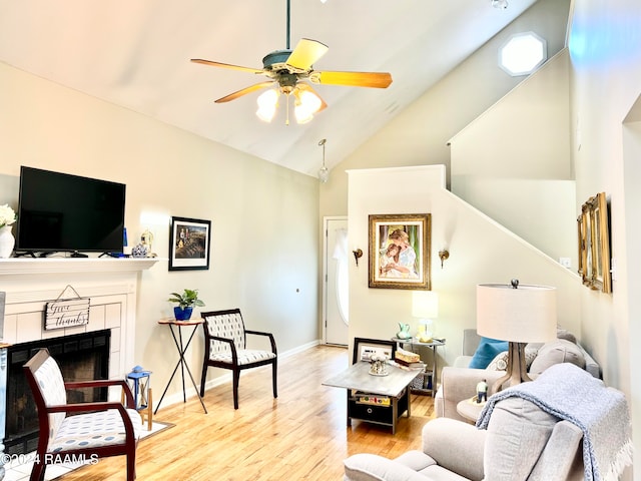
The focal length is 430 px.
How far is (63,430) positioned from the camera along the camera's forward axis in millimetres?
2561

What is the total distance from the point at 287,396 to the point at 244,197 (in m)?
2.51

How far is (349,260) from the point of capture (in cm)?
554

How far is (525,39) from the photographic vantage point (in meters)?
6.22

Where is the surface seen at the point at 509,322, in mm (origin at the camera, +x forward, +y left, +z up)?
(2428, -1058, -458)

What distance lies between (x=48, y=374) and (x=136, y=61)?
8.15ft

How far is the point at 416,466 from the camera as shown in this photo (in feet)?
6.88

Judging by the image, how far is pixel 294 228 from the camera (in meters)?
6.81

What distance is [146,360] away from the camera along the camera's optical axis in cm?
418

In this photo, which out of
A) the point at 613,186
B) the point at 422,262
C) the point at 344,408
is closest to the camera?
the point at 613,186

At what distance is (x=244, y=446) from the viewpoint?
3.44 metres

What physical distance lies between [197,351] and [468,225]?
336 centimetres

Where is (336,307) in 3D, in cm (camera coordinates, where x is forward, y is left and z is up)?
(747, -27, -115)

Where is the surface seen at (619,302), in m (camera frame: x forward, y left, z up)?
(2.21, -1.53, -0.31)

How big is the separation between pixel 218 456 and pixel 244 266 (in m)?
2.71

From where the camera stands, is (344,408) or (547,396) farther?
(344,408)

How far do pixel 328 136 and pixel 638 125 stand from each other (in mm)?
4744

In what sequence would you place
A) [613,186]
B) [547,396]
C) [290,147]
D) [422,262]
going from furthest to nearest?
[290,147]
[422,262]
[613,186]
[547,396]

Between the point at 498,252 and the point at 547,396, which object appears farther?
the point at 498,252

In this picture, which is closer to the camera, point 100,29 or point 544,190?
point 100,29

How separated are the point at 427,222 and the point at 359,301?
1297 mm

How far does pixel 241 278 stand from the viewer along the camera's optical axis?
557 centimetres

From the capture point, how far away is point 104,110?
12.4 feet
